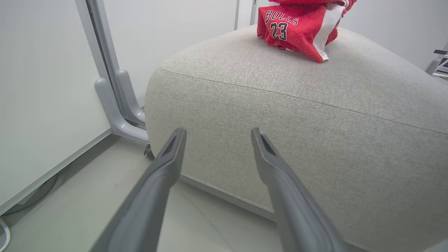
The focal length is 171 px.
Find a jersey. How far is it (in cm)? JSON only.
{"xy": [291, 31], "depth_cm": 26.6}
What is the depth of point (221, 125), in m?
0.26
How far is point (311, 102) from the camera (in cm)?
21.8
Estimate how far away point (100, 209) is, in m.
0.41
